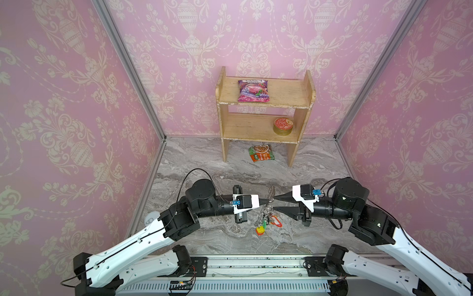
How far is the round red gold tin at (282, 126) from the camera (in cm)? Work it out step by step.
Real size: about 10.3 cm
Endpoints: (281, 136), (284, 117)
Size in the image = sqrt((284 - 281)^2 + (136 - 117)^2) = 19 px
Focal length: about 180 px
Depth = focal length * real size / size in the image = 180 * 10.3 / 19 = 97.6 cm
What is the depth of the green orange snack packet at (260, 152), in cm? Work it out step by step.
Real size: about 13.9 cm
Endpoints: (249, 154), (271, 151)
Size in the image = sqrt((271 - 249)^2 + (154 - 151)^2) = 22 px
Depth = focal length * real size / size in the image = 180 * 13.9 / 22 = 113.7 cm
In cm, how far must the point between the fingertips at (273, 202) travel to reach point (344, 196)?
19.1
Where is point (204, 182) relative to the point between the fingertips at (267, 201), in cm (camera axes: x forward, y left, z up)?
-8.7, 16.9, 6.7
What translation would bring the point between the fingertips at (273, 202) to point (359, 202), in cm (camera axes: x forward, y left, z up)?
-12.3, -17.5, 3.2
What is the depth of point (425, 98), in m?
0.693
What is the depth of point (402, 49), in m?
0.788
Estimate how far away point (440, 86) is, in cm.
63.7
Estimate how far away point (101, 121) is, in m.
0.732
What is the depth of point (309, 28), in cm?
78.8
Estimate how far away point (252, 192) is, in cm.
98.7
